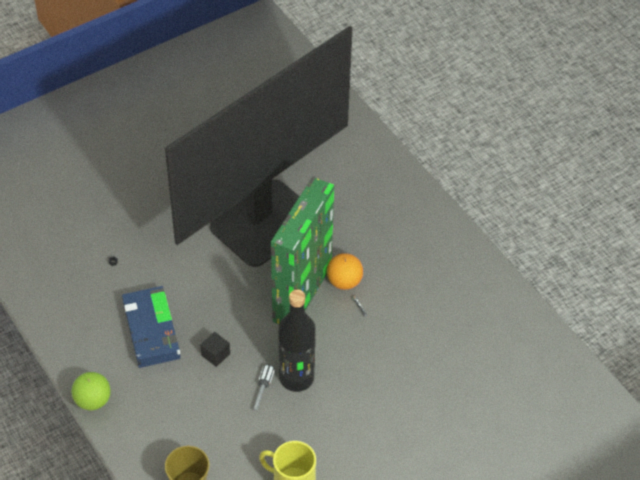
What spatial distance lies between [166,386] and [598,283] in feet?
5.072

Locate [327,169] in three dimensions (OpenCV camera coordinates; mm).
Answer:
(18, -169, 3421)

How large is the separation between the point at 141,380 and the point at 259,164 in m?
0.532

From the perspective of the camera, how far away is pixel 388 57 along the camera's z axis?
4.626m

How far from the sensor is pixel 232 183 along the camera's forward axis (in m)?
3.096

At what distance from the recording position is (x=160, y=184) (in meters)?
3.385

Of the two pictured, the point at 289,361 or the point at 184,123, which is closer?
the point at 289,361

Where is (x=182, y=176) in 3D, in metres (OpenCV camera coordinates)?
(-0.282, -0.130, 2.937)

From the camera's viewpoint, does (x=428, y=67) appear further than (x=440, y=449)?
Yes

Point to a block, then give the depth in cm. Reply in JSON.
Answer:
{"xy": [215, 349], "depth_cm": 305.4}

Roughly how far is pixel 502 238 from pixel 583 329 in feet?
1.234

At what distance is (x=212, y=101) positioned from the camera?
11.643 feet

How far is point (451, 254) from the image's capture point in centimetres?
327.4

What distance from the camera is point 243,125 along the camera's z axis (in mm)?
2985

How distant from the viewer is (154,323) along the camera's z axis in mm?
3103

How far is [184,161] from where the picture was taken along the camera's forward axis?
2.909 metres

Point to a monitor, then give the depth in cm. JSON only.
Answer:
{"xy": [258, 151], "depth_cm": 309.1}

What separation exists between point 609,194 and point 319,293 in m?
1.420

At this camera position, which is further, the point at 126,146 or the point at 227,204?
the point at 126,146
